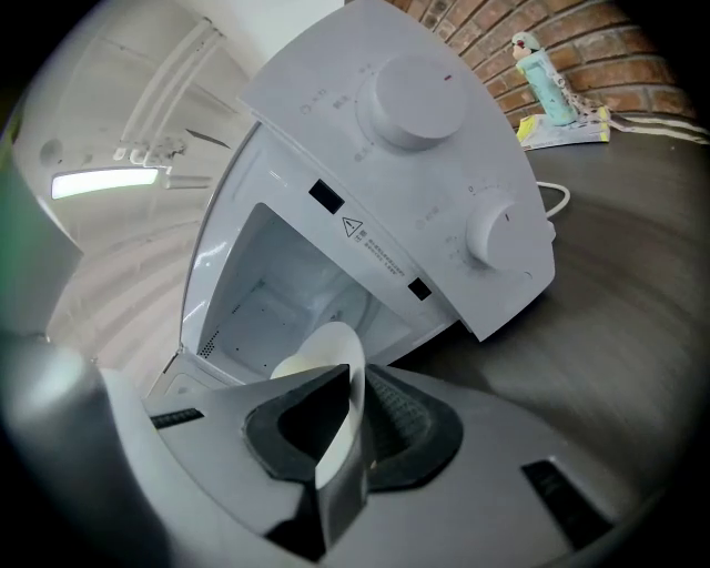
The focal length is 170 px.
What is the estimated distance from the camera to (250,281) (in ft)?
1.128

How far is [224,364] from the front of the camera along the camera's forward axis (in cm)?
22.5

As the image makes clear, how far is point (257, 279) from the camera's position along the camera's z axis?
1.269 feet

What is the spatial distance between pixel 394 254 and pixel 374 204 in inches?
2.09

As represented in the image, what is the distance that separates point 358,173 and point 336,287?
353mm

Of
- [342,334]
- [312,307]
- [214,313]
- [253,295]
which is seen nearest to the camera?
[342,334]

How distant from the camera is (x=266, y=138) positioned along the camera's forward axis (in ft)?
0.253

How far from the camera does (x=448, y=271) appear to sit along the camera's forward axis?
0.304 ft

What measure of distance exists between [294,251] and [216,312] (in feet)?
0.810

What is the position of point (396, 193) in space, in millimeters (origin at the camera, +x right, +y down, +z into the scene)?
(18, -42, 71)

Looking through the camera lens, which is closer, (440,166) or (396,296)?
(440,166)

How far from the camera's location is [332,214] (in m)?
0.107

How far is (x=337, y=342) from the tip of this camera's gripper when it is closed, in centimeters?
3.2

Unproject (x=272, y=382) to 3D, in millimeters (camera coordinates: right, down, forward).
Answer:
(-42, 49, 70)

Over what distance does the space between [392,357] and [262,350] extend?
10.88 inches

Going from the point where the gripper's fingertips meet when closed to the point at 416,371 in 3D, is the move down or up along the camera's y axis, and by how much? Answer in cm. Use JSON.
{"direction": "down", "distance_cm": 4.9}

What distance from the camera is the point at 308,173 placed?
0.093 meters

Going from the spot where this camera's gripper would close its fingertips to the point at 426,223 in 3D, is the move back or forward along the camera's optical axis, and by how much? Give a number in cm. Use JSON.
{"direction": "back", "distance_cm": 2.8}

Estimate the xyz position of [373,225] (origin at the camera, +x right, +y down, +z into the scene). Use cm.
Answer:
(1.1, -3.9, 11.1)

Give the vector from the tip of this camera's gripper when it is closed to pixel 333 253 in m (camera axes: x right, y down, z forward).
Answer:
(-0.011, -0.075, 0.015)

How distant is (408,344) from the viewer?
177 mm

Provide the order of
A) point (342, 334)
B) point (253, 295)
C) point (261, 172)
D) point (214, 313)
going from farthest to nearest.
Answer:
point (253, 295), point (214, 313), point (342, 334), point (261, 172)

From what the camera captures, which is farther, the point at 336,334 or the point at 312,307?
the point at 312,307

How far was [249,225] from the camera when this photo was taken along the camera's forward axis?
0.113 m

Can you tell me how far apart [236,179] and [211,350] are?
0.936 ft

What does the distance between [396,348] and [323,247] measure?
0.450 feet

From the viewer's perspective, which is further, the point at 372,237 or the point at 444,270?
the point at 372,237
